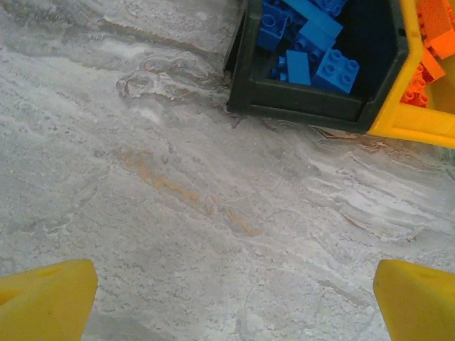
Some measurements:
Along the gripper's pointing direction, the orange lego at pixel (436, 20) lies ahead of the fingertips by 23 cm.
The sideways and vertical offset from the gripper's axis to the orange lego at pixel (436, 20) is 19 cm right and 9 cm up.
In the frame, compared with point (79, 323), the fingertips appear higher.
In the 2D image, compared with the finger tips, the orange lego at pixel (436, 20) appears higher.
